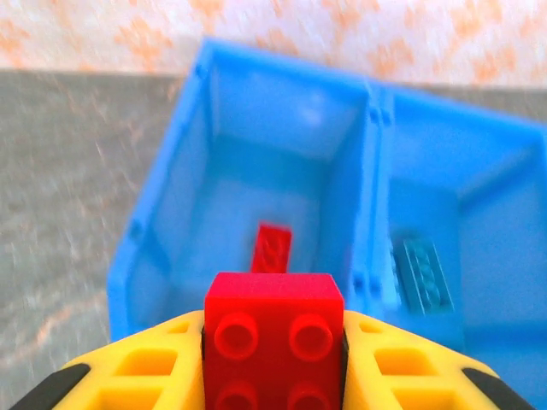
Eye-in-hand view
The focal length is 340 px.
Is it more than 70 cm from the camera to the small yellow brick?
Not in frame

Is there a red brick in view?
Yep

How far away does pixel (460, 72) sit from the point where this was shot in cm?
43.6 cm

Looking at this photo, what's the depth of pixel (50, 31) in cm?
34.3 cm

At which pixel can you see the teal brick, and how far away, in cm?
(421, 273), 31.0 cm

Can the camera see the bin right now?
Yep

